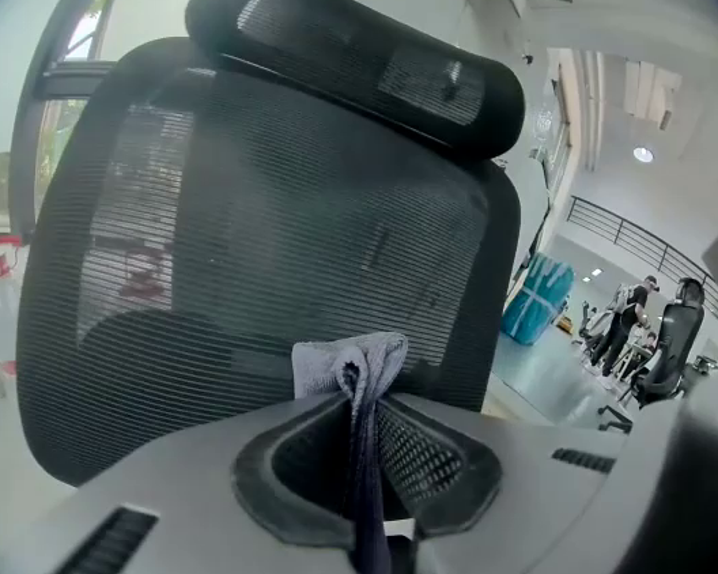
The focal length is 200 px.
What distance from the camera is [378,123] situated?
18.5cm

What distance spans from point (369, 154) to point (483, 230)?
0.16 meters

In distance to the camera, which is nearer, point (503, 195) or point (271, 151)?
point (271, 151)

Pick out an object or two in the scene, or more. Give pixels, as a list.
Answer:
- grey cloth [333, 361]

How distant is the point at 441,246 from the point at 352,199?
0.329ft

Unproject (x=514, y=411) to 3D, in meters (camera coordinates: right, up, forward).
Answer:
(0.895, -0.711, 0.911)

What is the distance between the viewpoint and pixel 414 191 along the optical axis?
0.657 feet

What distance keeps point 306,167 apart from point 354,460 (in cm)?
21.2

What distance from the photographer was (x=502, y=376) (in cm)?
110.6

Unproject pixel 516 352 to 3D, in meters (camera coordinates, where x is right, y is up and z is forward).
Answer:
(1.450, -0.603, 1.592)

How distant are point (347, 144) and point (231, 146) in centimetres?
10.7

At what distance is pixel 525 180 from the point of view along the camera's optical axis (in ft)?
2.28

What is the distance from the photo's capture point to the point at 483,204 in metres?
0.23

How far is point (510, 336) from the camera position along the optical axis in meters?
1.91

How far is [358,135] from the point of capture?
0.18m

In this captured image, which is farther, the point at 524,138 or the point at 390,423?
the point at 524,138

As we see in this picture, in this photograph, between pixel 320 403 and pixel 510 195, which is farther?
pixel 510 195

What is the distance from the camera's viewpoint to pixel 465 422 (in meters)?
0.06
